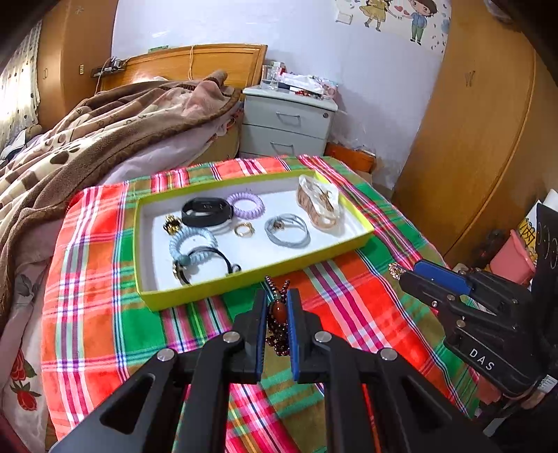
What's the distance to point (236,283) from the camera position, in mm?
197 mm.
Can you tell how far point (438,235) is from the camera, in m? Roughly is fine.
0.79 m.
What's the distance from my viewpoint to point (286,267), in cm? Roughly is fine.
22 cm.
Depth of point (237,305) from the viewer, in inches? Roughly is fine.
8 in.
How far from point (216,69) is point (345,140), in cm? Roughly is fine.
88 cm.
